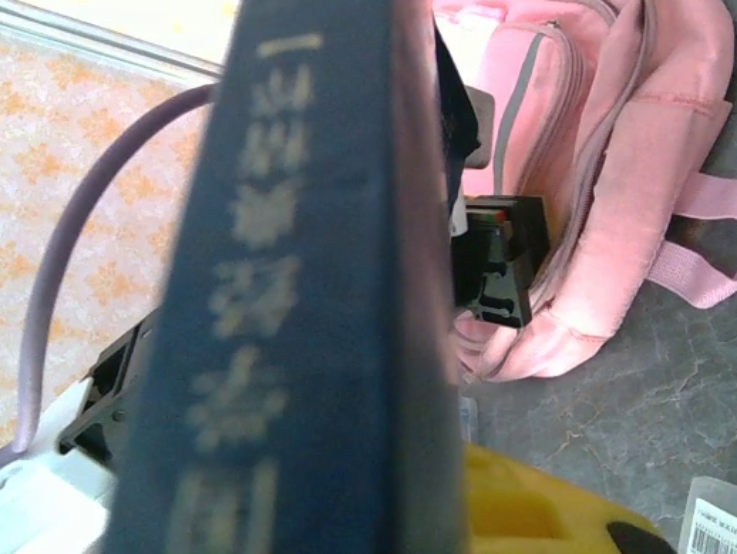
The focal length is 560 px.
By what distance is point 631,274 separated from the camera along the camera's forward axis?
28.4cm

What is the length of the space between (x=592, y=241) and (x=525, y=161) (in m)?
0.08

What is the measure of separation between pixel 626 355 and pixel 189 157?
0.69 metres

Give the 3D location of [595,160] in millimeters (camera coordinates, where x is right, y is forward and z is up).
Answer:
(118, 279, 60)

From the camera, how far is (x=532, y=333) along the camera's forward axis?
0.34m

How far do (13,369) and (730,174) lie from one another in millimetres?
782

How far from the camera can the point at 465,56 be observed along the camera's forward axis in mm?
476

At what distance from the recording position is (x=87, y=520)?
0.27m

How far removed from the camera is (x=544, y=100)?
1.084ft

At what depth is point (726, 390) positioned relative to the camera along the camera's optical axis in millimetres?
262

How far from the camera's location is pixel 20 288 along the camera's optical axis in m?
0.73

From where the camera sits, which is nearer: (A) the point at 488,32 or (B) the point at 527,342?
(B) the point at 527,342

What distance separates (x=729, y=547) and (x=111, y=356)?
0.958 feet

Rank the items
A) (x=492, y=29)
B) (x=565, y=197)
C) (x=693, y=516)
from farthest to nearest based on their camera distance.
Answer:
(x=492, y=29)
(x=565, y=197)
(x=693, y=516)

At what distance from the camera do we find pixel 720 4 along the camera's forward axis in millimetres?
282

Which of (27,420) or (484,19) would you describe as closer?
(27,420)

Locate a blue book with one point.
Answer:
(306,271)

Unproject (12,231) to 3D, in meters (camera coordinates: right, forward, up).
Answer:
(-0.460, 0.734, 0.059)
